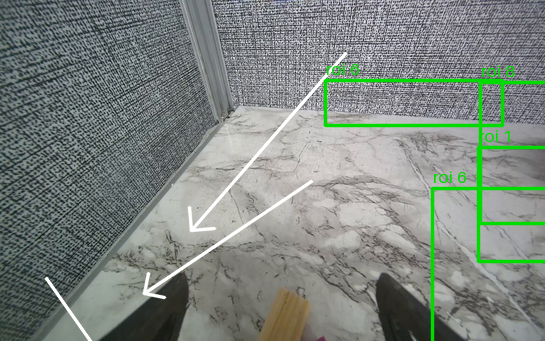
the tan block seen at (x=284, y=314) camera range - 15.4 centimeters
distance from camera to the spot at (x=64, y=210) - 22.3 centimeters
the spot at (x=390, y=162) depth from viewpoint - 28.8 centimeters
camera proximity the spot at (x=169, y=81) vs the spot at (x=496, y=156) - the spot at (x=496, y=156)
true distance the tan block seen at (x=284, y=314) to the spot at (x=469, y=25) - 48.3 centimeters
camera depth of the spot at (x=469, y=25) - 31.4 centimeters
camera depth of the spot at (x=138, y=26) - 28.3 centimeters
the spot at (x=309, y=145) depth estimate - 32.8 centimeters
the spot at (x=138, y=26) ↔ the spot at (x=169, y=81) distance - 8.0 centimeters
